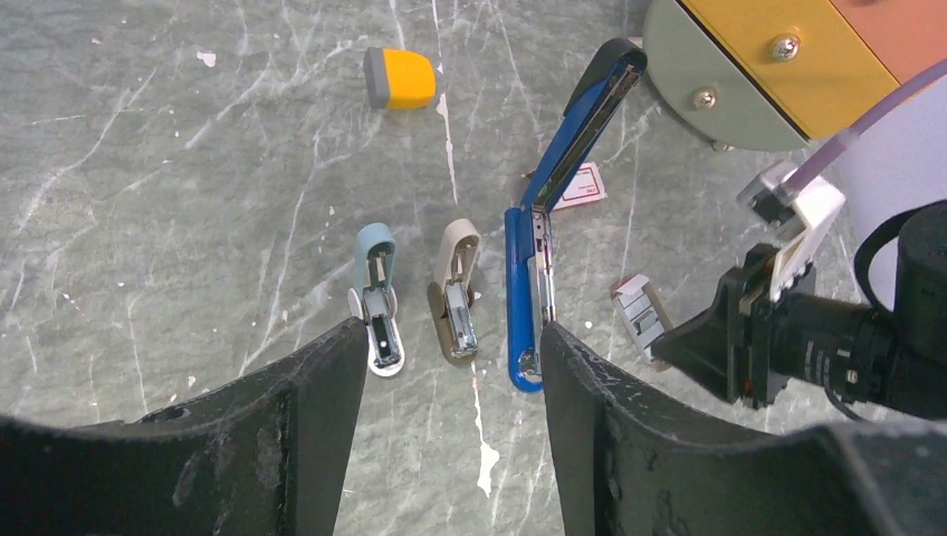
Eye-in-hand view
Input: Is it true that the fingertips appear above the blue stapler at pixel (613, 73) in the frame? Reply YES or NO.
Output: NO
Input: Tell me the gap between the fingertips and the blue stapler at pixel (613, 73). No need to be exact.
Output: 24 cm
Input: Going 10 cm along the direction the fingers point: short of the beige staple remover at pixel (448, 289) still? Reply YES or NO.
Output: YES
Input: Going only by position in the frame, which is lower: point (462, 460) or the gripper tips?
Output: point (462, 460)
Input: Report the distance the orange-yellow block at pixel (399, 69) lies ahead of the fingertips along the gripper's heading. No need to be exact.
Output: 28 cm
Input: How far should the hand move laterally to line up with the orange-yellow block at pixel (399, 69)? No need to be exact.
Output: 5 cm to the left
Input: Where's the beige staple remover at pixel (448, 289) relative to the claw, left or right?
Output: left
